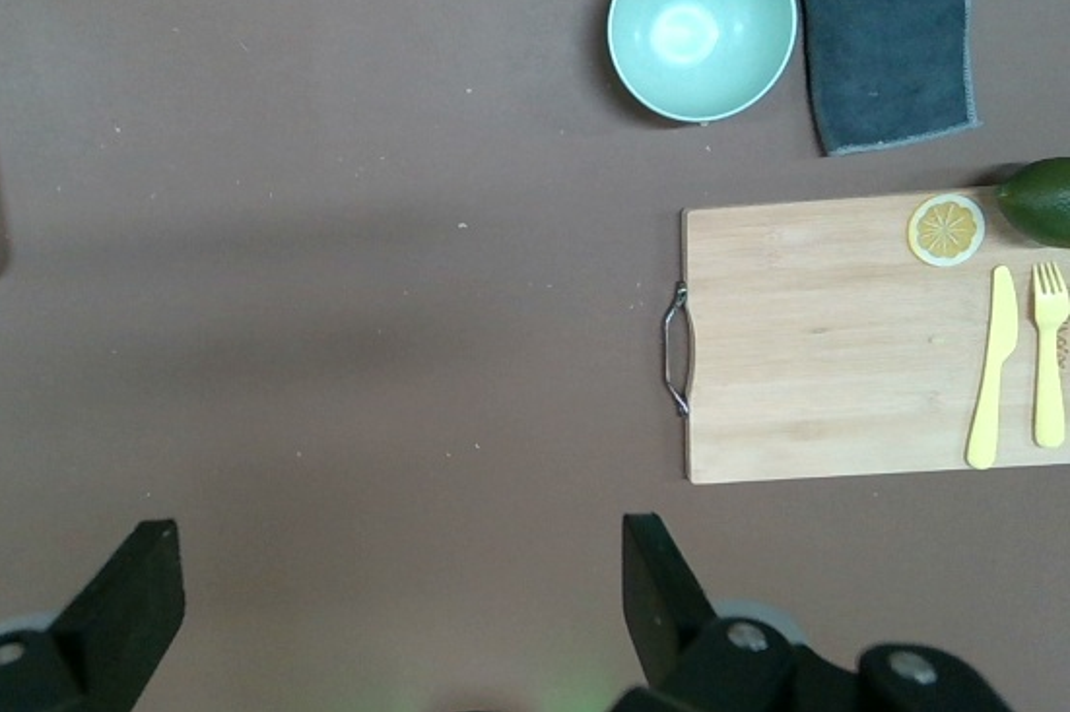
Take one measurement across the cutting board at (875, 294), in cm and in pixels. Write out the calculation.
Real size ~ 23.5 cm
Edges: (873, 197), (881, 473)
Size in pixels = sqrt((881 - 873)**2 + (473 - 197)**2) = 276 px
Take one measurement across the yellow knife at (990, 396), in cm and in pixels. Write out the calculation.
Real size ~ 16.5 cm
Edges: (980, 468), (1009, 275)
Size in pixels = sqrt((1009 - 980)**2 + (468 - 275)**2) = 195 px
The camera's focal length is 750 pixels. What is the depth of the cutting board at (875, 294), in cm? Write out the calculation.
Distance = focal length * real size / size in pixels = 750 * 23.5 / 276 = 63.9 cm
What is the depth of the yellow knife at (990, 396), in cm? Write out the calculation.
Distance = focal length * real size / size in pixels = 750 * 16.5 / 195 = 63.5 cm
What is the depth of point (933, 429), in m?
0.62
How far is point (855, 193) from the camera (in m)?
0.60
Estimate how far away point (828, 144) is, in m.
0.59
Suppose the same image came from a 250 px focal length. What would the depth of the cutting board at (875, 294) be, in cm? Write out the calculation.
Distance = focal length * real size / size in pixels = 250 * 23.5 / 276 = 21.3 cm
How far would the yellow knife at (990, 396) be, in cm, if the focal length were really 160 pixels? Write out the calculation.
Distance = focal length * real size / size in pixels = 160 * 16.5 / 195 = 13.5 cm
